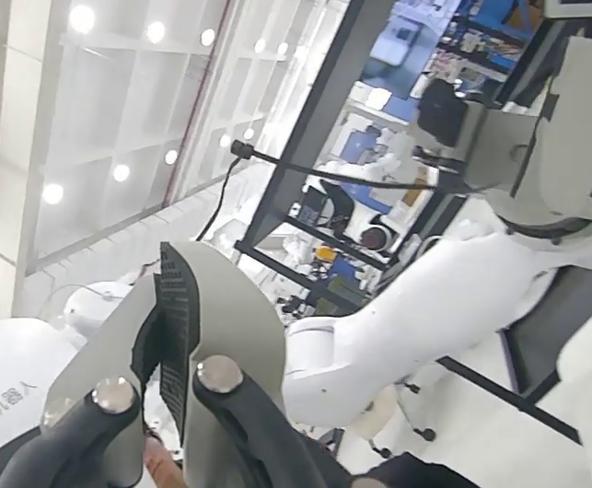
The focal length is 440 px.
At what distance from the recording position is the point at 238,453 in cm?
7.6

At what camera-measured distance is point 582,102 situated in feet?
0.563

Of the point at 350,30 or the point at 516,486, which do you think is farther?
the point at 516,486

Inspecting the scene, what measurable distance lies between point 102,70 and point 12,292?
6.418ft

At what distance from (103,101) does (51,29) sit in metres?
1.209

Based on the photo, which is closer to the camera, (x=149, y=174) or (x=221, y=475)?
(x=221, y=475)

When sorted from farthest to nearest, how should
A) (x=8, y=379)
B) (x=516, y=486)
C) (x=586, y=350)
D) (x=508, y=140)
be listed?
(x=516, y=486), (x=586, y=350), (x=8, y=379), (x=508, y=140)

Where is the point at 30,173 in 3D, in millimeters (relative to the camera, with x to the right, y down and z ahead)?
(-1808, -469, 2706)

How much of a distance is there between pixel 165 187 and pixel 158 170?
0.298 meters

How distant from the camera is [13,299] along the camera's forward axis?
3083 mm

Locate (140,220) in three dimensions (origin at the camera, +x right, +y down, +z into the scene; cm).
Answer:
(-172.5, -21.9, 469.3)

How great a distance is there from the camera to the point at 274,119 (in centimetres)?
603.2

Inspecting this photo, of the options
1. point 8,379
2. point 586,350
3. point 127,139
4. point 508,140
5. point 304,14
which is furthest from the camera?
point 304,14

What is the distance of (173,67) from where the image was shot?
4224mm

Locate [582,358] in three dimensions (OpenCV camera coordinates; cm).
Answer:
(28.9, 11.9, 52.5)

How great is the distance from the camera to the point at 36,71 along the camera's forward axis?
7.925 ft

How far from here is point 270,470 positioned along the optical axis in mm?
70

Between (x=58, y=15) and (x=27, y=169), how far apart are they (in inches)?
40.57

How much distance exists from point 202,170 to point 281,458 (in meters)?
5.698

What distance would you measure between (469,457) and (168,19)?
3.875 m

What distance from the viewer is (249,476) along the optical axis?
0.242 ft

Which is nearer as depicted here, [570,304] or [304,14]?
[570,304]

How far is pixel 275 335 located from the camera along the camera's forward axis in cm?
9.9
